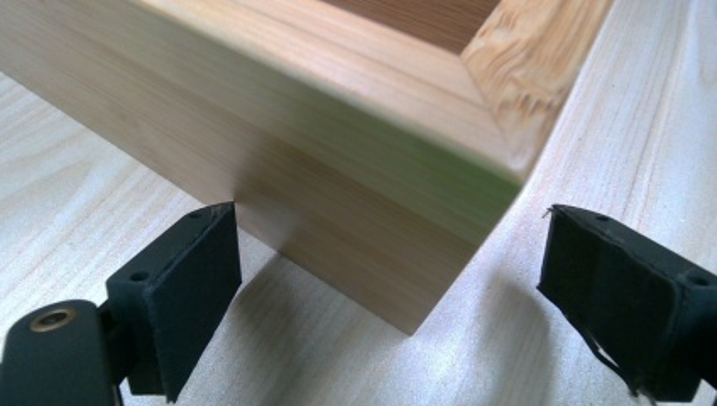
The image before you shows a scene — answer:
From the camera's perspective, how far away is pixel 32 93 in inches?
5.61

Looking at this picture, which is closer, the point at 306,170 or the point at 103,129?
the point at 306,170

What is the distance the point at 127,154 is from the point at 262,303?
7.4 centimetres

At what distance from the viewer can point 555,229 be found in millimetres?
82

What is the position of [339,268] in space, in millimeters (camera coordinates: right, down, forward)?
(-5, 15, 88)

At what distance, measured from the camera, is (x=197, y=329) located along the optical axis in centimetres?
7.2

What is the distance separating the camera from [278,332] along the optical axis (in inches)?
3.92

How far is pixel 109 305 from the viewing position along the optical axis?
60 millimetres

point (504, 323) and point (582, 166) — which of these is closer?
point (504, 323)

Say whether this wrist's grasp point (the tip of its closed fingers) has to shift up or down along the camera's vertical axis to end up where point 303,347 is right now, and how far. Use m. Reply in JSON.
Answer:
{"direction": "down", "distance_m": 0.031}

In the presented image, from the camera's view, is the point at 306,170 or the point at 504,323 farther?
the point at 504,323

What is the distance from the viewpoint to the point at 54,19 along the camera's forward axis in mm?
71

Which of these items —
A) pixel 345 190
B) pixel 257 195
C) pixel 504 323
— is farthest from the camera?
pixel 504 323

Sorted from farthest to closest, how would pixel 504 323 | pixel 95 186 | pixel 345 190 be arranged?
pixel 95 186 > pixel 504 323 > pixel 345 190

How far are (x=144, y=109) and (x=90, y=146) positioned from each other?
0.069m

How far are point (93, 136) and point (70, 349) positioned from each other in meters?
0.109

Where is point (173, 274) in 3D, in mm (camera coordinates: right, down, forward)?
(-32, 12, 63)

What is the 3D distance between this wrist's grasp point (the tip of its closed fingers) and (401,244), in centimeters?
5.5

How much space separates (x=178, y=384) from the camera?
0.215 feet

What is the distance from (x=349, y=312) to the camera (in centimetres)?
10.2

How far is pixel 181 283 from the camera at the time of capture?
65 mm

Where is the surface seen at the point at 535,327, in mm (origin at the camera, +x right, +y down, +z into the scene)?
(49, 34, 101)

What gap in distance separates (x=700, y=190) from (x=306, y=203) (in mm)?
136

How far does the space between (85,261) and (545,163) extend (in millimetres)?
151

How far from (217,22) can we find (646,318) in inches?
3.16

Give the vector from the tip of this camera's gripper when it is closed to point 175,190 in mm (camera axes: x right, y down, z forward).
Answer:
(-71, -12, 8)

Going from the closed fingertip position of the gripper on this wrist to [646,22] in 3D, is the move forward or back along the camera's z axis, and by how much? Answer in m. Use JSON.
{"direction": "forward", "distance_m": 0.053}
